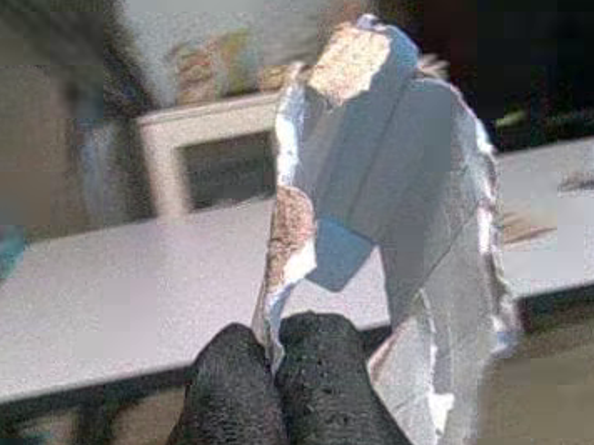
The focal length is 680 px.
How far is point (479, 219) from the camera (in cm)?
11.6
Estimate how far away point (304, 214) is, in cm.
11.5
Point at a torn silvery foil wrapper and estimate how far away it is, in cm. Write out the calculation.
Pixel: (386, 167)
Opposite edges: (271, 234), (498, 257)
Apparent size = √((498 - 271)² + (257 - 234)²) = 228 px
Actual size ≈ 3.9 cm
Depth = focal length · actual size / apparent size = 680 · 3.9 / 228 = 11.6 cm
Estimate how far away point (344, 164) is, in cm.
12.5
